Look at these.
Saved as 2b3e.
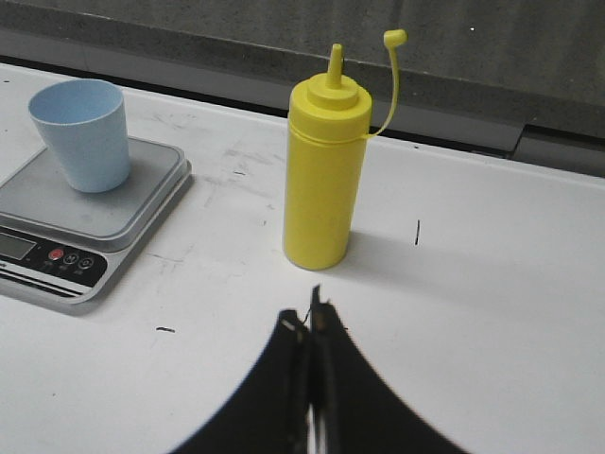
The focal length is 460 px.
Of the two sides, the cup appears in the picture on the left.
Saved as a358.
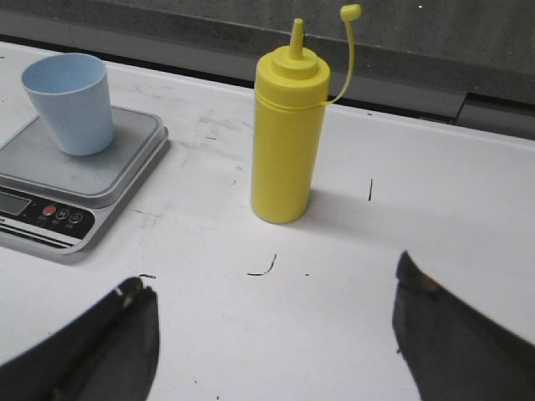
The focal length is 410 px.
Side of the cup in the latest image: left.
